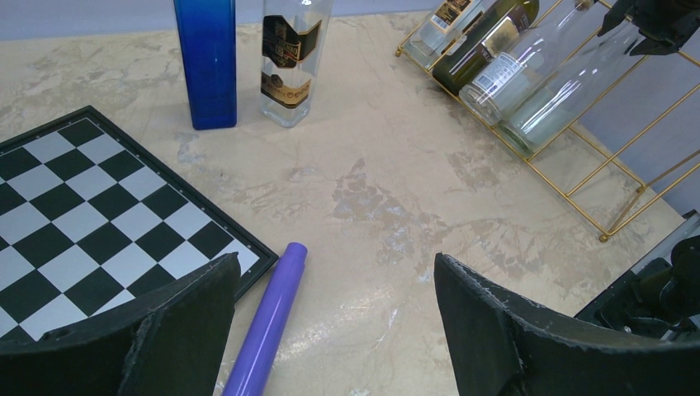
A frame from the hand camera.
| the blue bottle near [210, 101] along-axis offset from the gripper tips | 320 millimetres. |
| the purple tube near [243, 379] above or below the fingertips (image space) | Below. |
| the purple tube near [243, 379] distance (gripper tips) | 223 millimetres. |
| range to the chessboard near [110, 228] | 363 millimetres. |
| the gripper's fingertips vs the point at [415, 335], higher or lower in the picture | Higher. |
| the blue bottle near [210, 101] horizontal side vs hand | Left. |
